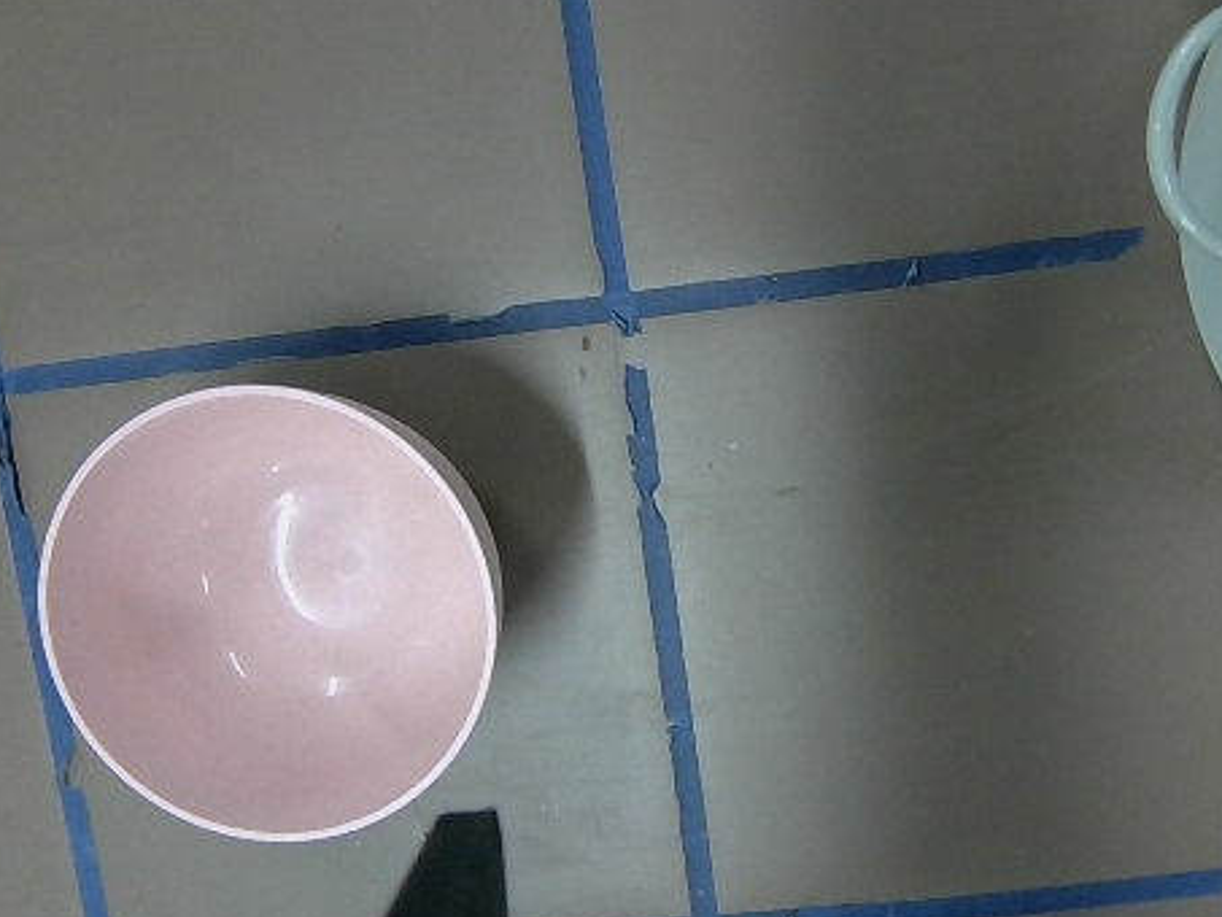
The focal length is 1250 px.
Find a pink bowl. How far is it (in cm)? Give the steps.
Position in the image: (273, 562)
Edge pixels: (269, 387), (269, 840)
Size in pixels = 840 - 387 = 453 px
Physical size: about 15.2 cm
Distance from the camera = focal length * physical size / size in pixels = 1250 * 15.2 / 453 = 41.9 cm
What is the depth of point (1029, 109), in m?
0.428
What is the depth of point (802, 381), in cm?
44.5
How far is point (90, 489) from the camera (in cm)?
40.0
